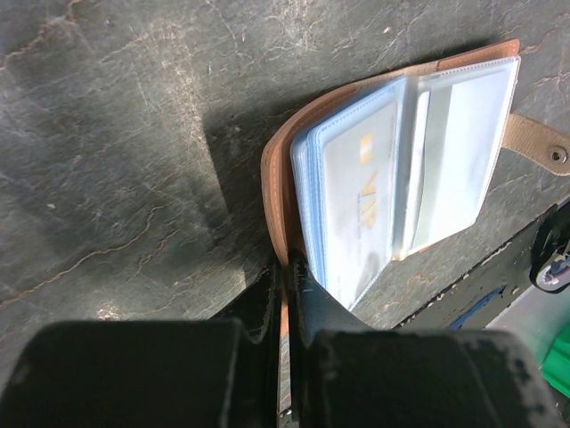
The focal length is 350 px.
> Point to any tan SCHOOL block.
No tan SCHOOL block visible.
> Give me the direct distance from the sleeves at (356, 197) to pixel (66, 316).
Around 0.108m.
